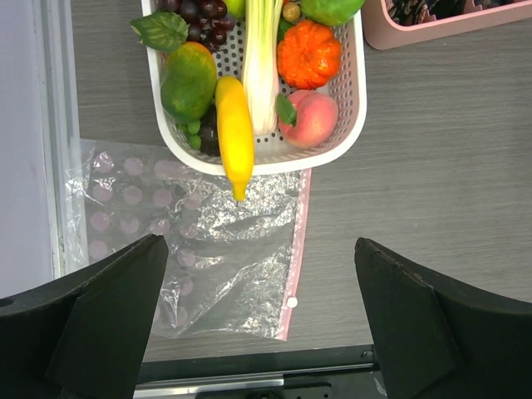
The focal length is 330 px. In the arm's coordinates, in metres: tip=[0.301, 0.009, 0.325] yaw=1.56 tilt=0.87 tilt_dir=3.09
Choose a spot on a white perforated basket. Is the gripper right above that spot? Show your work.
White perforated basket: at (281, 160)
Where the gripper would land: (249, 212)
Error right in the image ≈ 0.037 m
Error up in the image ≈ 0.065 m
Image right, in the arm's axes = (cos(yaw), sin(yaw)) = (cos(1.56), sin(1.56)) = (0.011, 1.000)
Image up, in the arm's axes = (-sin(yaw), cos(yaw)) = (-1.000, 0.011)
Move = error right · image right + error up · image up = 0.037 · (0.011, 1.000) + 0.065 · (-1.000, 0.011) = (-0.065, 0.038) m
Goal = tip + move = (0.301, 0.009) + (-0.065, 0.038) = (0.236, 0.047) m
Length of the move = √((-0.065)² + 0.038²) = 0.075 m
Lined up (within 0.02 m)? 0.075 ≥ 0.02, so no
